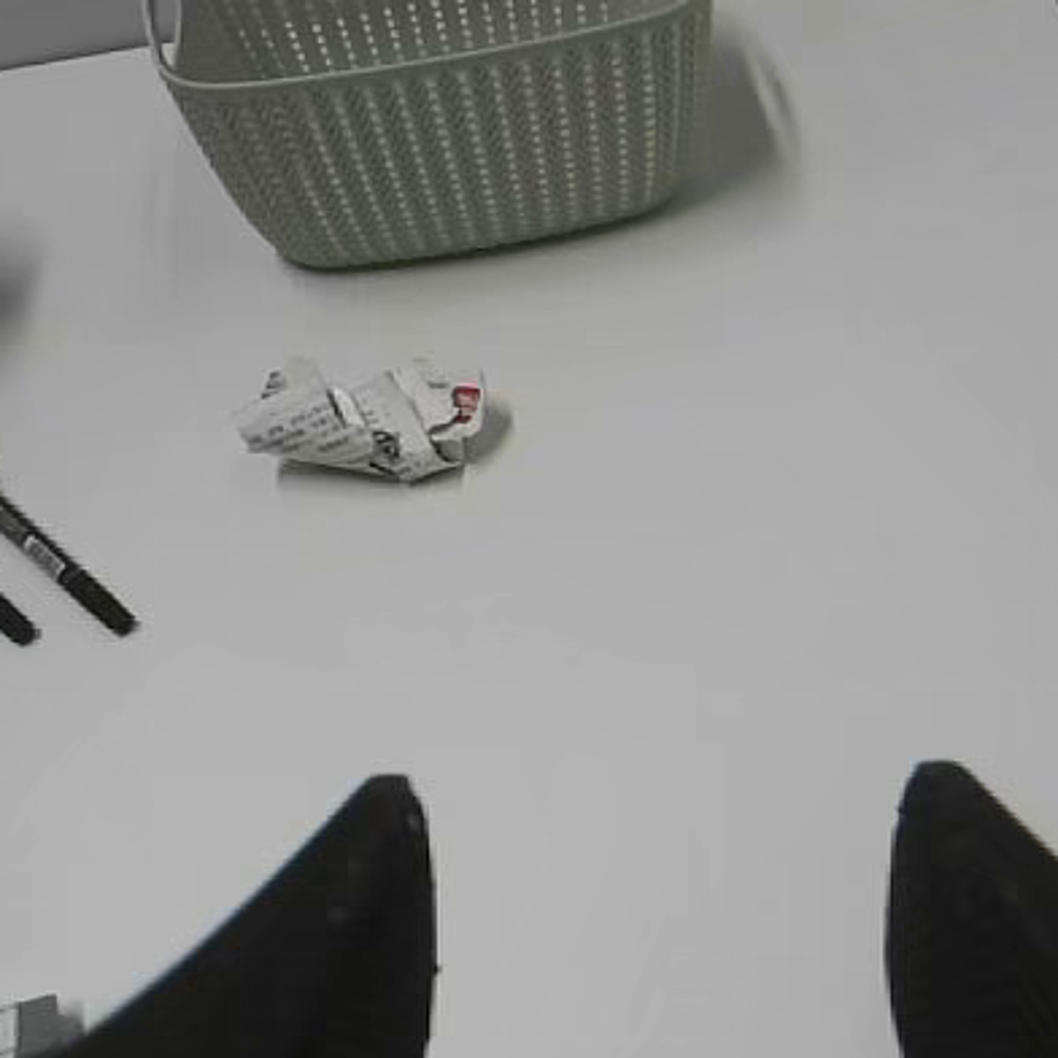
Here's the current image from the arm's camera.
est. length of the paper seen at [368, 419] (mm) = 77
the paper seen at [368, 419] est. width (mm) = 32
